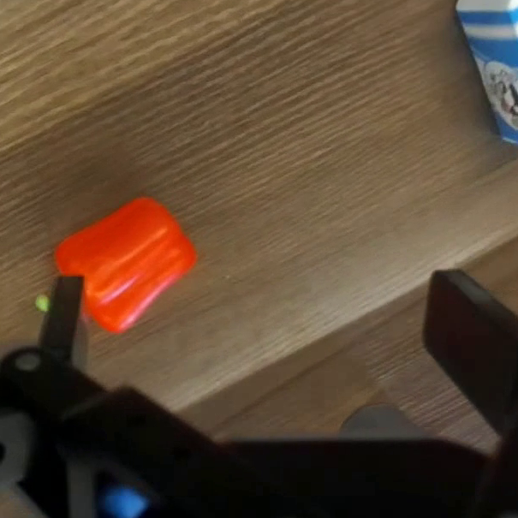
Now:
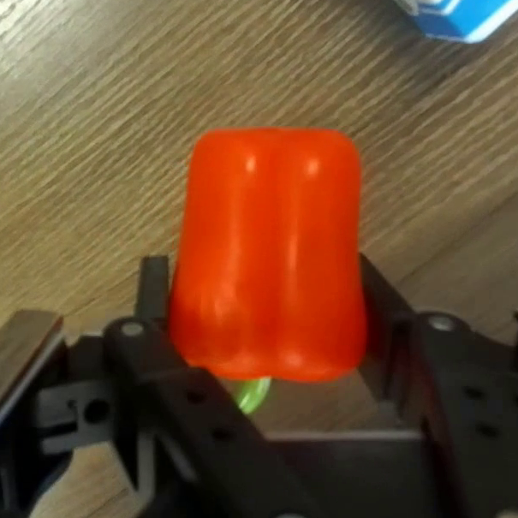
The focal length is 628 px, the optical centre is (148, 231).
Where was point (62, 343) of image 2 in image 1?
on the gripper
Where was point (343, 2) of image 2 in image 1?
[468, 108]
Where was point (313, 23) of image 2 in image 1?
[449, 116]
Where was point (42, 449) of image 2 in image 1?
on the gripper
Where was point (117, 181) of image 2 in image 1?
[305, 192]
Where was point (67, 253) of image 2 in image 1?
[255, 236]
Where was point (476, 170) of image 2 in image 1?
[504, 221]
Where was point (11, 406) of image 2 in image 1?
on the gripper
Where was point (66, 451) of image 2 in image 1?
on the gripper
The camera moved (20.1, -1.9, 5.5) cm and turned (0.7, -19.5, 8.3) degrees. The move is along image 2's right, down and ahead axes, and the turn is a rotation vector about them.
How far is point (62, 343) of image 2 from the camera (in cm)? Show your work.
Same point in image 1: it moves with the camera, so can't triangulate
Estimated depth ≈ 12.0 cm
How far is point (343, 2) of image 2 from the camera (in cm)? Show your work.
Same point in image 1: (468, 108)
Lens distortion: small
Corrected for the turn = (468, 108) rotated by (-0.7, 19.5, -8.3) degrees = (776, 6)
Parallax in x = 776 − 343 = 433 px
Pixels from centre = 776 − 148 = 628 px
Depth = (focal length × move right − pixels from centre × move ahead) ÷ parallax = (628 × 20.1 − 628 × 5.5) ÷ 433 = (12622.8 − 3454) ÷ 433 = 9168.8 ÷ 433 = 21.2 cm
